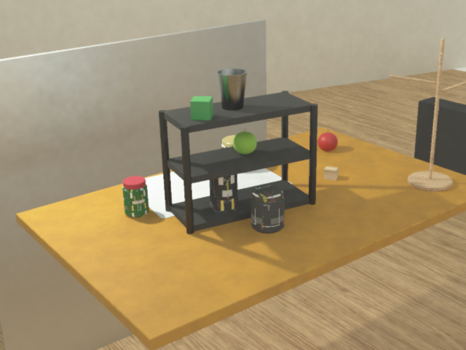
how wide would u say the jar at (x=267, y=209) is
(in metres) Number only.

0.08

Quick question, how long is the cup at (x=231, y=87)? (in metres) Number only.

0.11

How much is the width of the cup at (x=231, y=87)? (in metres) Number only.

0.06

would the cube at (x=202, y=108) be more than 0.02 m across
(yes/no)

Yes.

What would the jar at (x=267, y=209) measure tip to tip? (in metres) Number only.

0.12

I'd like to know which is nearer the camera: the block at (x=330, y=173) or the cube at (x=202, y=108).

cube

